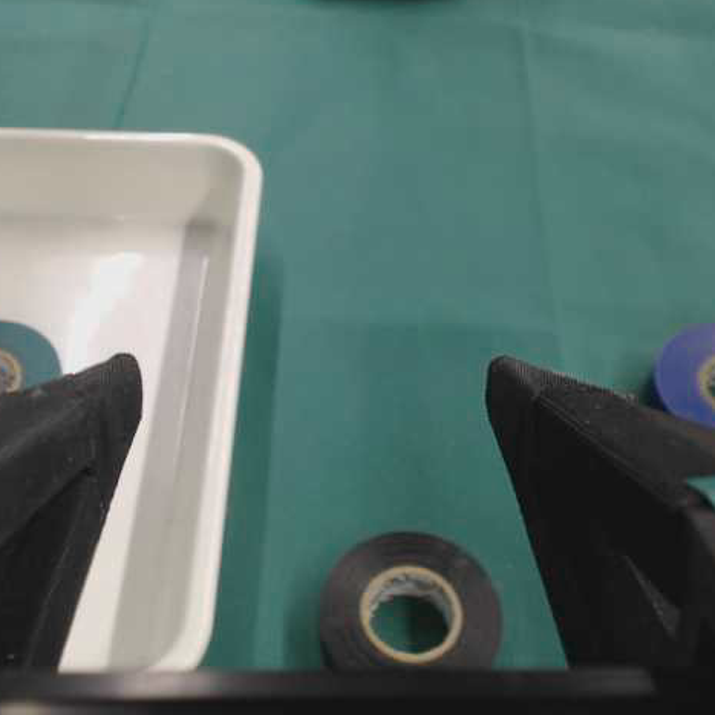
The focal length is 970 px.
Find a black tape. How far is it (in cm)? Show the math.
Location: (420, 565)
Opposite edges: (321, 602), (497, 600)
Size in the image = sqrt((497 - 321)^2 + (602 - 600)^2) = 176 px
Actual size ≈ 6.6 cm
Depth = focal length * actual size / size in the image = 970 * 6.6 / 176 = 36.4 cm
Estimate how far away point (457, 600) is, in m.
0.364
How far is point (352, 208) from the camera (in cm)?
53.0
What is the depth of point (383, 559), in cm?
37.4
